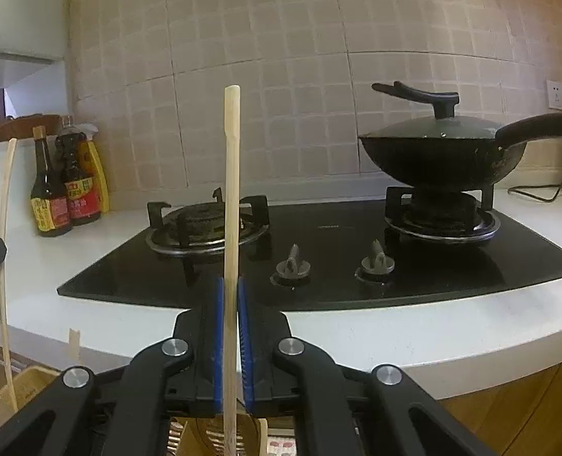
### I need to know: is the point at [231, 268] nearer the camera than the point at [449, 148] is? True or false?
true

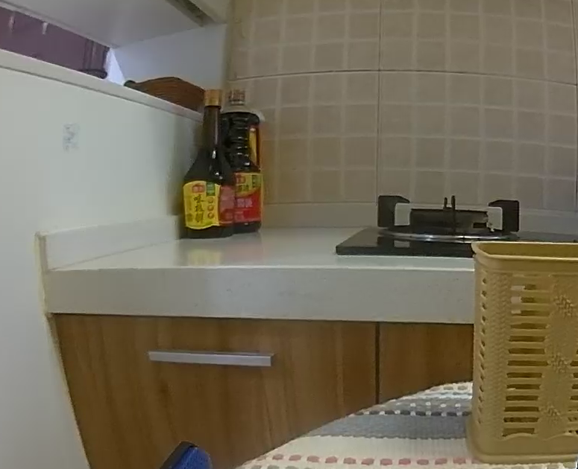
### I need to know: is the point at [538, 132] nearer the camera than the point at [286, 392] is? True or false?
false

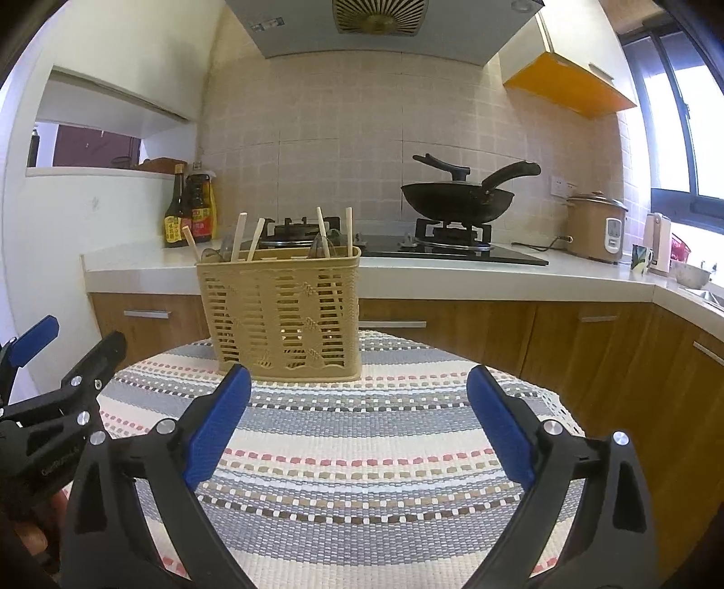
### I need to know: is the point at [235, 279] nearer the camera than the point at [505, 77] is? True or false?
true

